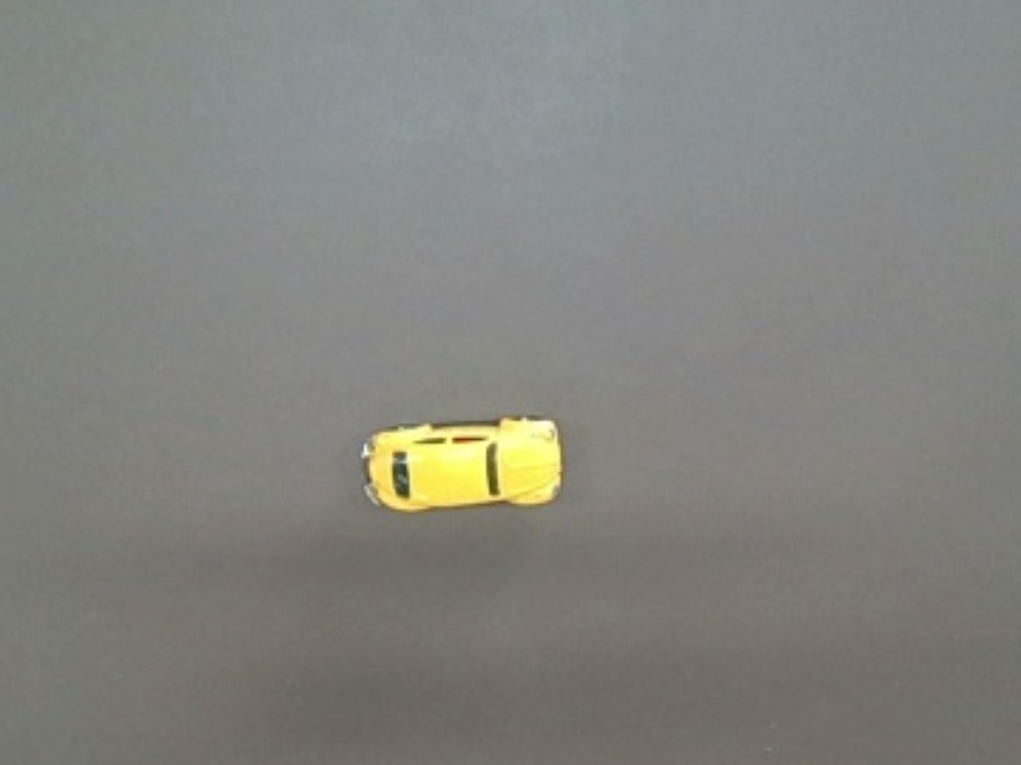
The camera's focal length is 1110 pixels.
Operator: Can I get the width of the yellow beetle car? [centimetres] No need to be exact.
Robot: about 5 cm
